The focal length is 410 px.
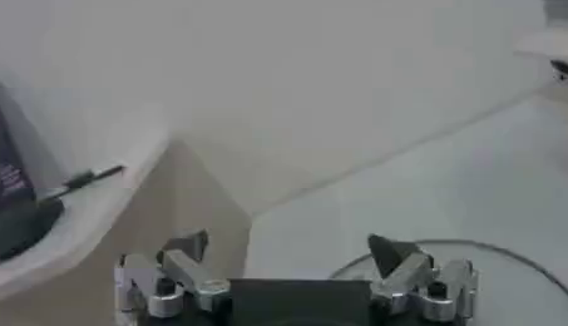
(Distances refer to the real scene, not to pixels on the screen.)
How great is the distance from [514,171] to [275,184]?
0.371m

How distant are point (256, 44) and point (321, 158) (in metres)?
0.222

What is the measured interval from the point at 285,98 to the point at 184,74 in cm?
16.7

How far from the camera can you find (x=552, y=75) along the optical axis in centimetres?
65.9

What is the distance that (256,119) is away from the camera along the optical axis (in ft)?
2.258

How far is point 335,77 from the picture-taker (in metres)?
0.660

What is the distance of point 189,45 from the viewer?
63.7 centimetres

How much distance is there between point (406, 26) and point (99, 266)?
0.693m

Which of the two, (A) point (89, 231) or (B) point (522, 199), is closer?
(A) point (89, 231)

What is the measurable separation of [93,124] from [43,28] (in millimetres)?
170

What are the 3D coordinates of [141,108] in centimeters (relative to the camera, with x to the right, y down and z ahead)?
(-23.9, -9.1, 67.8)

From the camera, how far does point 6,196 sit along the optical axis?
65.2 cm

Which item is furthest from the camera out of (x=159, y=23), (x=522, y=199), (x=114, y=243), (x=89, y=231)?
(x=114, y=243)

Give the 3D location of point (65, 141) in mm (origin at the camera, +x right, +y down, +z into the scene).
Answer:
(-377, -38, 697)

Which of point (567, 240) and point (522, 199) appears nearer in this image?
point (567, 240)

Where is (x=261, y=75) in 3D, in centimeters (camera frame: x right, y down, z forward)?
(-3.7, -14.1, 65.8)

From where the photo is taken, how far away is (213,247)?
30.81 inches

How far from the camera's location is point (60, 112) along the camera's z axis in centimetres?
67.7

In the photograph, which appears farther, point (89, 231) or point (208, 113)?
point (208, 113)

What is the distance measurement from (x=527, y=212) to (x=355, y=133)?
29.6 centimetres

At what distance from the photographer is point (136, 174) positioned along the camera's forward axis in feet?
1.741

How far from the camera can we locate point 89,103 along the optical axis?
0.672 m

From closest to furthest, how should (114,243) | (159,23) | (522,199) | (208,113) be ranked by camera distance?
(522,199) < (159,23) < (208,113) < (114,243)
